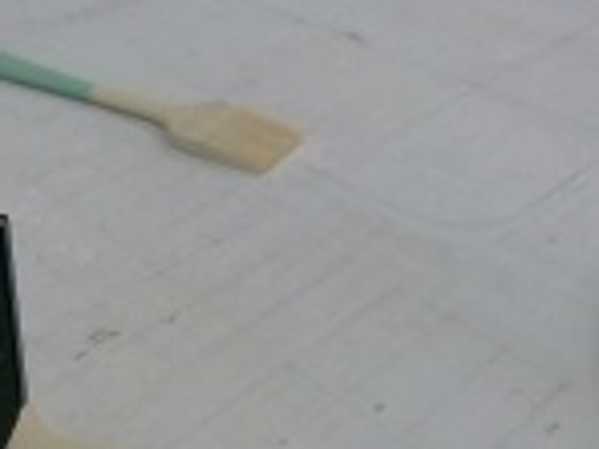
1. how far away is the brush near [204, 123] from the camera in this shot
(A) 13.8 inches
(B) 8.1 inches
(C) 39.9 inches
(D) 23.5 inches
(A) 13.8 inches
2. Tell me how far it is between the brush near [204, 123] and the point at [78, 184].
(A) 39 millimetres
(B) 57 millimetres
(B) 57 millimetres
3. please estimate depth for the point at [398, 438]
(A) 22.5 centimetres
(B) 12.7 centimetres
(A) 22.5 centimetres
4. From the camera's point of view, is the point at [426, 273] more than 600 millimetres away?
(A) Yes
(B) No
(B) No
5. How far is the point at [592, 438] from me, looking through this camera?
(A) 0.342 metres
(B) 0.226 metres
(B) 0.226 metres
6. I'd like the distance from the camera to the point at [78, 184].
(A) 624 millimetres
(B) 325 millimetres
(B) 325 millimetres
